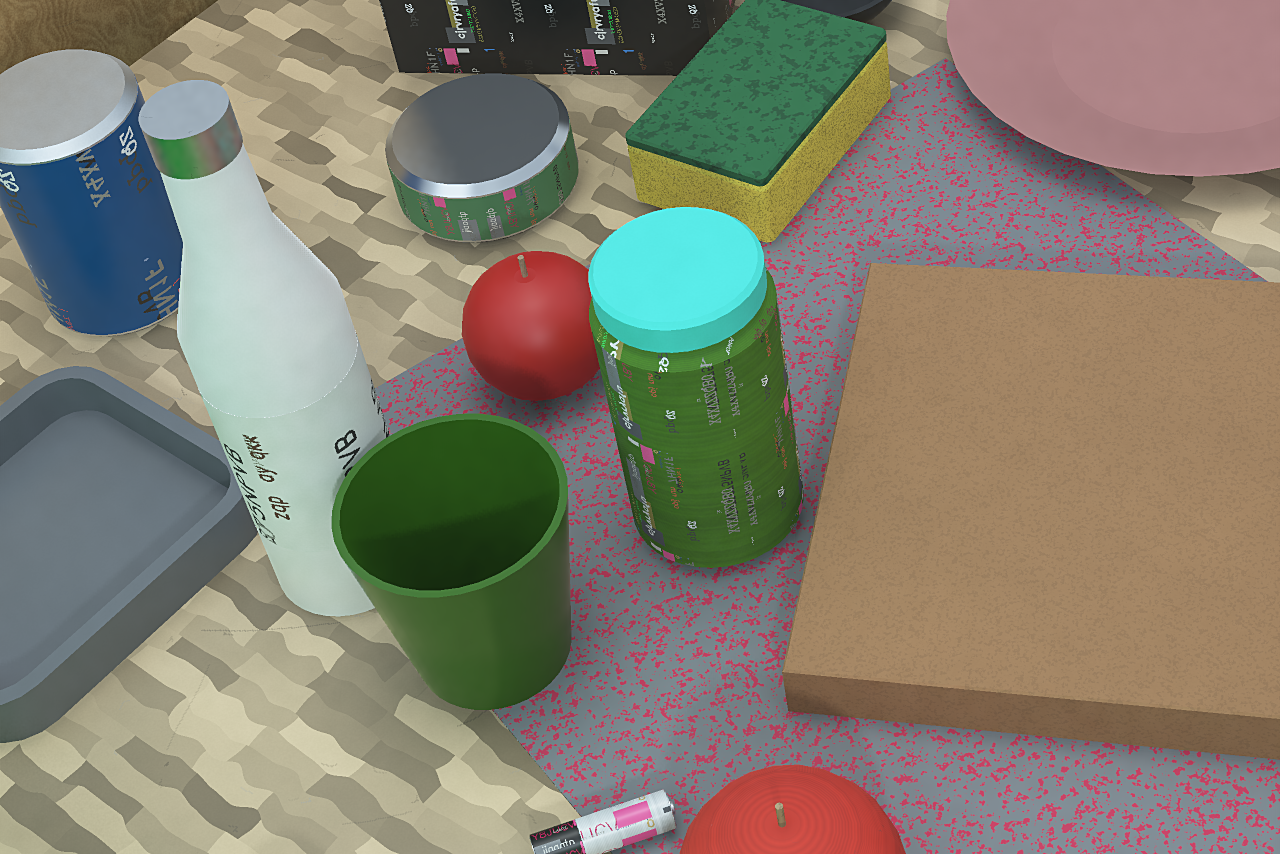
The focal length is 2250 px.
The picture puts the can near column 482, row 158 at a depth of 1001 mm.
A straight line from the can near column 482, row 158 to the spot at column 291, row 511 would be 234 mm long.
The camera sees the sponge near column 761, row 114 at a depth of 985 mm.
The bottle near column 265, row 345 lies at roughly 773 mm from the camera.
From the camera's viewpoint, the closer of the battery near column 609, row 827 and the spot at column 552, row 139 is the battery near column 609, row 827.
